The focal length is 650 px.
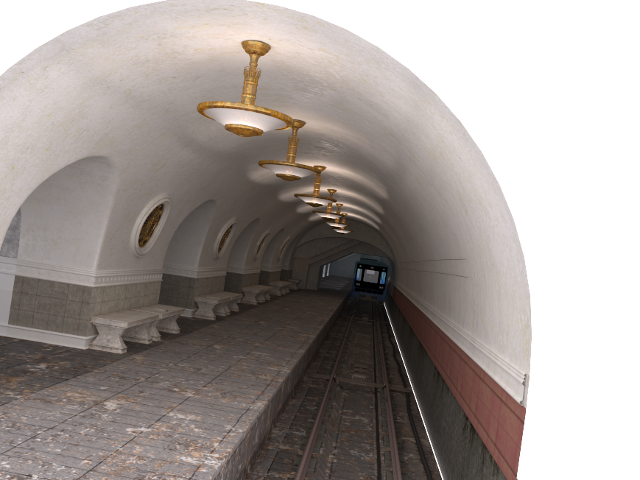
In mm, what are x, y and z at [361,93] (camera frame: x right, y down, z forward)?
(466, -1633, 7297)

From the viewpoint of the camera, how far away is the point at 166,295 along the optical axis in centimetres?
1608

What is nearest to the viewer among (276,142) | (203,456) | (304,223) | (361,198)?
(203,456)

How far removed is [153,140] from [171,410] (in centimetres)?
401

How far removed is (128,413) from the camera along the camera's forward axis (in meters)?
6.88

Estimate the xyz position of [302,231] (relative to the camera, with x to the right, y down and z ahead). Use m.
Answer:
(-0.87, -0.42, 32.24)

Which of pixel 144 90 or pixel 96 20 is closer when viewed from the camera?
pixel 96 20

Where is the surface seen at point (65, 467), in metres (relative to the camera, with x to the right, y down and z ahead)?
(-2.02, 1.80, 5.12)

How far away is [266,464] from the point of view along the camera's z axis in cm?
899

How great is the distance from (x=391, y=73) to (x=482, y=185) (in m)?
1.30

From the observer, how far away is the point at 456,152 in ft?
20.4

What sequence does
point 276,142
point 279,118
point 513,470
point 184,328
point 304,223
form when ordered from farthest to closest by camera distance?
point 304,223 → point 184,328 → point 276,142 → point 279,118 → point 513,470

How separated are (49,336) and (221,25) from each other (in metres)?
6.17

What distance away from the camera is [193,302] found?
634 inches

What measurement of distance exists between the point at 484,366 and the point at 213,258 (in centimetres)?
1136

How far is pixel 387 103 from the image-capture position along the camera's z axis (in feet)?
23.1

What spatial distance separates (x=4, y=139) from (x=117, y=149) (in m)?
2.30

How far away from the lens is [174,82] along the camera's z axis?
773 cm

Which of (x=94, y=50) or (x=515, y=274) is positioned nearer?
(x=515, y=274)

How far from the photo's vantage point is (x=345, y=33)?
18.4ft

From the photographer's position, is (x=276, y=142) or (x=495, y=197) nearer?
(x=495, y=197)

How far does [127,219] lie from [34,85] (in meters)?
4.66

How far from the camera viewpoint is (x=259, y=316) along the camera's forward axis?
18372mm
